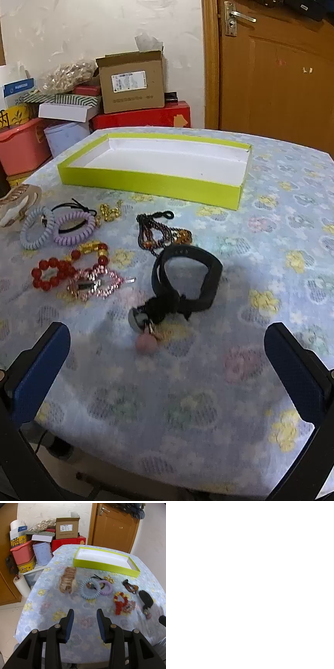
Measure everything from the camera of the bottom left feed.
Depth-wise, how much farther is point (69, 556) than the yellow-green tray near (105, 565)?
0.085 metres
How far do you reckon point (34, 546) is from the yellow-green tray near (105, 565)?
0.729 metres
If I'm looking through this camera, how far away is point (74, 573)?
0.191 metres
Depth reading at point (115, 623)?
0.150 metres
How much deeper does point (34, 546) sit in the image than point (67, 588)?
0.430 metres
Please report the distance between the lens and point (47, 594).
0.192 metres
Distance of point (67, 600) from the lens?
0.186 metres
